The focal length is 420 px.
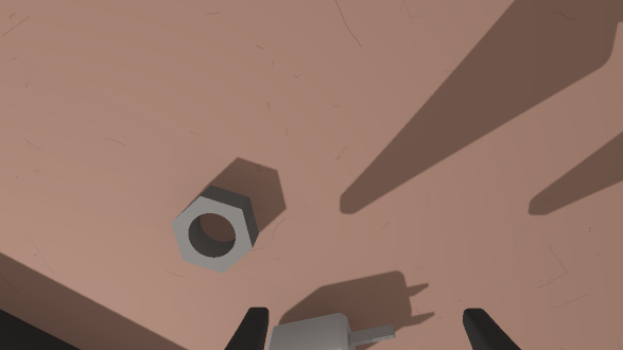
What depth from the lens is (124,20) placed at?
0.474 feet

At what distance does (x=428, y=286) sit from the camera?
164mm

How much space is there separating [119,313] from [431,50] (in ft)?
0.518

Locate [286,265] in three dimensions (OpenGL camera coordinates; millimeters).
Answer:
(-10, -35, -165)

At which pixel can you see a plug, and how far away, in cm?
(326, 345), 14.7 cm

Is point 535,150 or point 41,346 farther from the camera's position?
point 41,346

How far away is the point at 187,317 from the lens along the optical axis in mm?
173

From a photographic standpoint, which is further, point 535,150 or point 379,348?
point 379,348

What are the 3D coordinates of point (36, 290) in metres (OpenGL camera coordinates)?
(-0.111, -0.047, -0.174)

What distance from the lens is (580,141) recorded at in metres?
0.146

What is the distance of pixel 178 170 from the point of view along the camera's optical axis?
0.157 m

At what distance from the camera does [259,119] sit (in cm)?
15.1

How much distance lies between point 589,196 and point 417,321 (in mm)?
79

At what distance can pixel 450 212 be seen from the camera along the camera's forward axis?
15.6 cm

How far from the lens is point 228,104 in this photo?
0.150m

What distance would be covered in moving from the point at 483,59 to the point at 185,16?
0.101m

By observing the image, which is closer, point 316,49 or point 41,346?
point 316,49

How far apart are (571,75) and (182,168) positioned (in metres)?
0.139

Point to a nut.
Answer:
[207, 246]
